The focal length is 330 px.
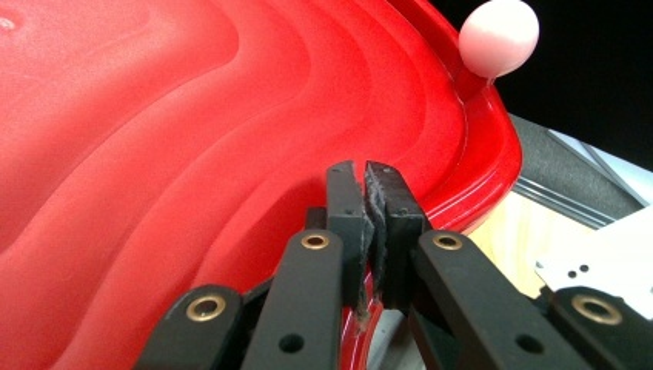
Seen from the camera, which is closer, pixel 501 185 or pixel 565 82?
pixel 501 185

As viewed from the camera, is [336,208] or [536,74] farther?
[536,74]

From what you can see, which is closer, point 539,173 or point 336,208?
point 336,208

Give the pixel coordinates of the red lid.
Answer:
(154, 154)

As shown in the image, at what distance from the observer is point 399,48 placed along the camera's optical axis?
16.0cm

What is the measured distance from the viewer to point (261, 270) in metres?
0.096

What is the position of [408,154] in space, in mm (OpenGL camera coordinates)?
(35, 12, -140)

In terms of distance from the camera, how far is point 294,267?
0.213 ft

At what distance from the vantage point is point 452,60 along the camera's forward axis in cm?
16.0

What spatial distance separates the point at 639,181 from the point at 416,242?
5.283 ft

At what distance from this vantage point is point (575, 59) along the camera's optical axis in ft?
2.574

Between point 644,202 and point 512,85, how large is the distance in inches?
30.52

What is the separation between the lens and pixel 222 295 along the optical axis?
0.062m

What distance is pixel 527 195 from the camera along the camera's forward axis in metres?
1.203

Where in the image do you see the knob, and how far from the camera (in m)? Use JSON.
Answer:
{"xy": [498, 37], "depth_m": 0.135}

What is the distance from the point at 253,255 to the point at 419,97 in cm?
10.4

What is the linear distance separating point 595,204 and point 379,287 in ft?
4.847

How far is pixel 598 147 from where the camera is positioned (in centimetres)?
95.1

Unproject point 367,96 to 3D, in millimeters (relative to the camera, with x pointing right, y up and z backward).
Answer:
(18, 38, -145)
